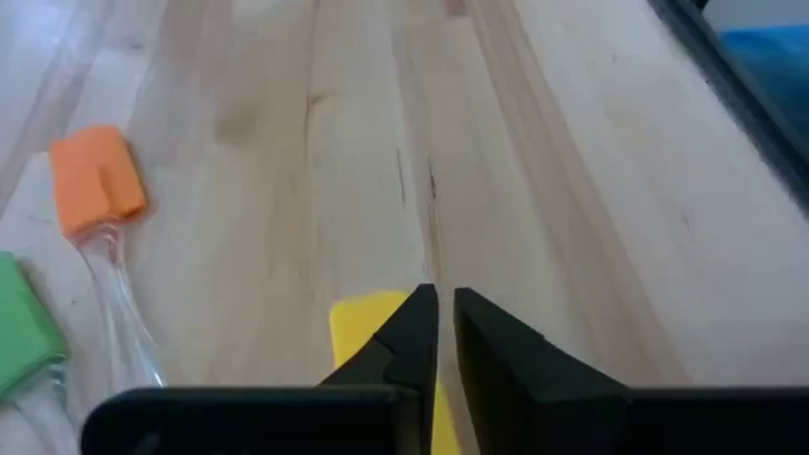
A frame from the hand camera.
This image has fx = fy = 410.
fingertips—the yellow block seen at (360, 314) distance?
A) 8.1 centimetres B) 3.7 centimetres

B) 3.7 centimetres

